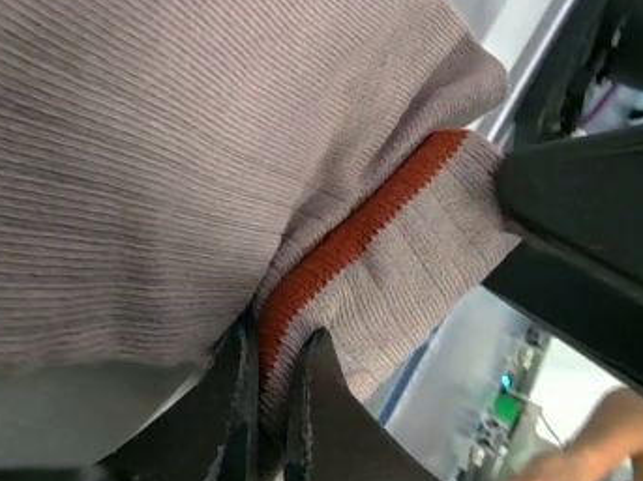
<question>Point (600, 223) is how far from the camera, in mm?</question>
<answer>136</answer>
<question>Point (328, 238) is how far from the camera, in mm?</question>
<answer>149</answer>
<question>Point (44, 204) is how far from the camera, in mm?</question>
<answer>91</answer>
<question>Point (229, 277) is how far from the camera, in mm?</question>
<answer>133</answer>
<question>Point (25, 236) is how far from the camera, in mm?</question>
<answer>90</answer>
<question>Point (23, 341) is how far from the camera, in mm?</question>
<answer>96</answer>
